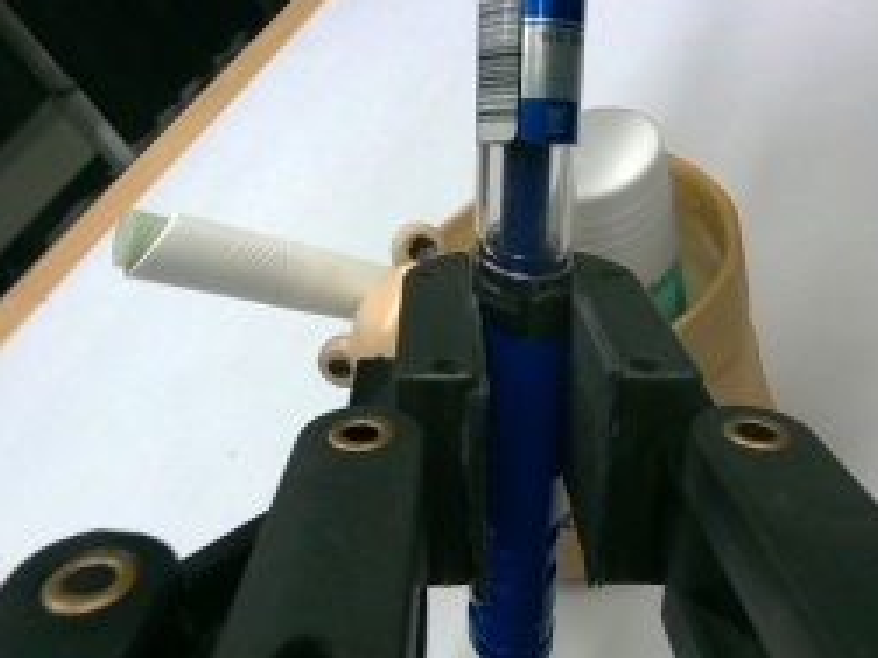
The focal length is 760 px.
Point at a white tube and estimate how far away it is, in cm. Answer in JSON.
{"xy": [187, 253], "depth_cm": 13.0}
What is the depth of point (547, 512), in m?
0.101
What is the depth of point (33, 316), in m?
0.426
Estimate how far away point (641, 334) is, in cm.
8.7
